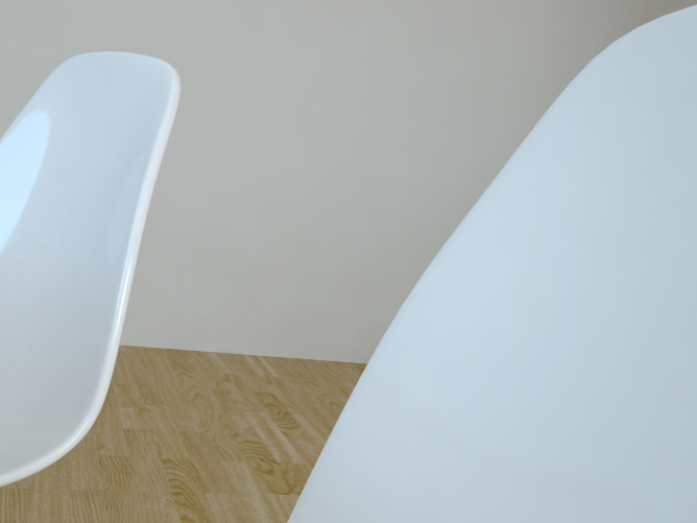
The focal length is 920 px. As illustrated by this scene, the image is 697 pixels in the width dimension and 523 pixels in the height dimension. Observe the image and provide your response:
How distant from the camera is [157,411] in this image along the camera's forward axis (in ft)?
9.05

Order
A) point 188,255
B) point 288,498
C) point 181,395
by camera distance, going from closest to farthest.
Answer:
point 288,498
point 181,395
point 188,255

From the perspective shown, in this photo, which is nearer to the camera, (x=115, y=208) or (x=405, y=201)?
(x=115, y=208)

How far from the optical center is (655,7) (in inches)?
158

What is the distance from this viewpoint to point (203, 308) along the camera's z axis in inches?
142

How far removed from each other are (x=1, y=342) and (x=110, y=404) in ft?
5.63

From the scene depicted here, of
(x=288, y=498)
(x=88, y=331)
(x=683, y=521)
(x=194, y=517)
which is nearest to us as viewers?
(x=683, y=521)

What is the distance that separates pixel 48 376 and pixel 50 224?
20 centimetres

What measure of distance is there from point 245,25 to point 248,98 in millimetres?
273

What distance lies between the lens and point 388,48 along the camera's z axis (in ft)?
12.1

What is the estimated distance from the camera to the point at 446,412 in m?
0.43

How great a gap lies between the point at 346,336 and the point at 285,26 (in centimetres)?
126

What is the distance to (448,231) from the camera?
12.7 ft

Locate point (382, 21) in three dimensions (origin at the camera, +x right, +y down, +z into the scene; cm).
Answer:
(14, -96, 365)

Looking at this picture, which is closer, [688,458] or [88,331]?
[688,458]

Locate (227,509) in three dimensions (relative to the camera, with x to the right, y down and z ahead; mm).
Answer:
(-271, 559, 2101)

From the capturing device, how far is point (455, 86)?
3789 millimetres

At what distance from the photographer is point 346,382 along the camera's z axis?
11.4 ft

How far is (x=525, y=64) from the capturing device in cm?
387

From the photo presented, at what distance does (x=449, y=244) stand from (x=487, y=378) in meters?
0.08

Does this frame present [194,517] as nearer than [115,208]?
No

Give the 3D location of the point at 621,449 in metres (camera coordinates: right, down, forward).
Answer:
(0.10, 0.07, 0.34)

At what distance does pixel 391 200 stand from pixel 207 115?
0.82 m
